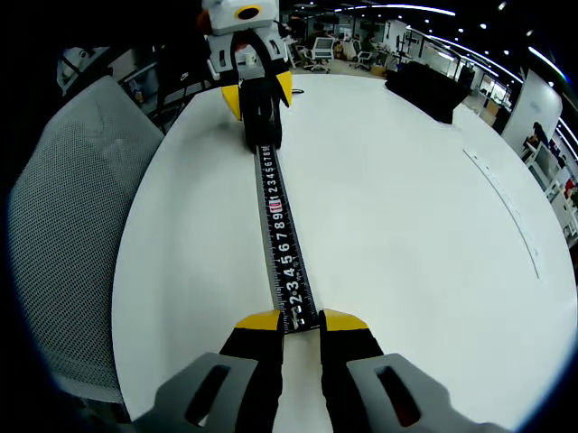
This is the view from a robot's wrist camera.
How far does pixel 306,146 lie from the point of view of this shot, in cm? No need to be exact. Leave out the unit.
23
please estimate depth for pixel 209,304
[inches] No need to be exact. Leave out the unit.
5
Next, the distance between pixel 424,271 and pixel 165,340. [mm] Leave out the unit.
230
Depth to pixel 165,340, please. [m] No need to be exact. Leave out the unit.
0.11
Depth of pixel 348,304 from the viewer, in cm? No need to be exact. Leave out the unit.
13
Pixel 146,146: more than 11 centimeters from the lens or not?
Yes
